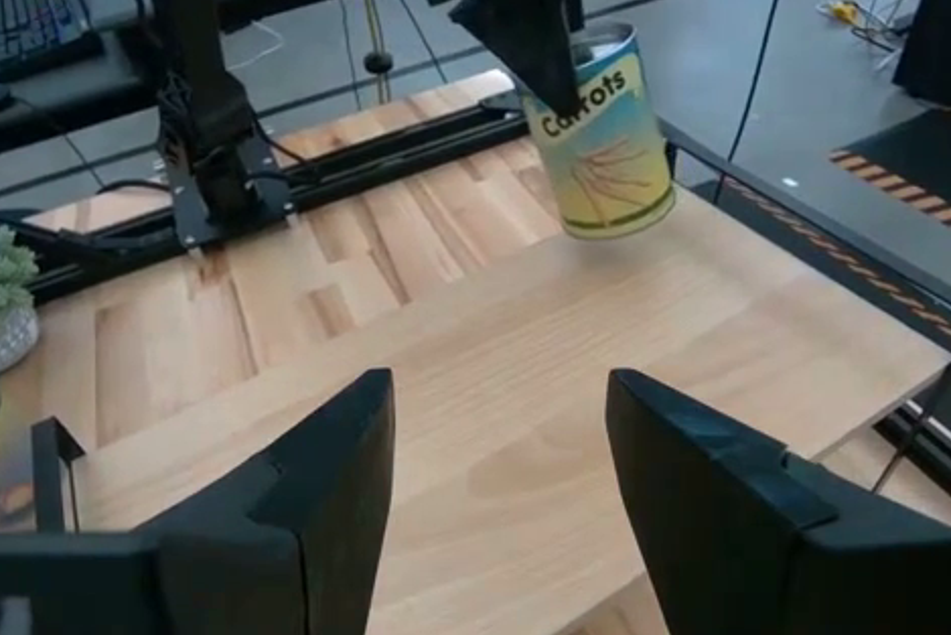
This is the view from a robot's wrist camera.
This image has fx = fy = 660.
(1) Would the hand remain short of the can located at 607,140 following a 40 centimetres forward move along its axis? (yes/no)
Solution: no
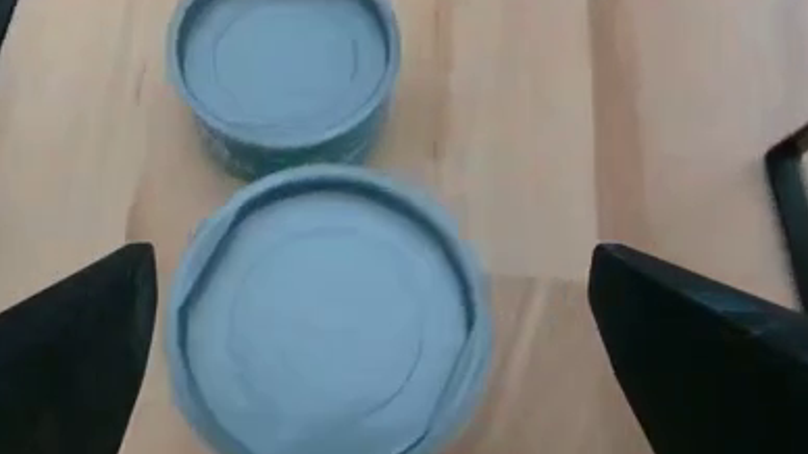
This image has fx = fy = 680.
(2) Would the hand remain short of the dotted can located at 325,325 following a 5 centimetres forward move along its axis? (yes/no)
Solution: no
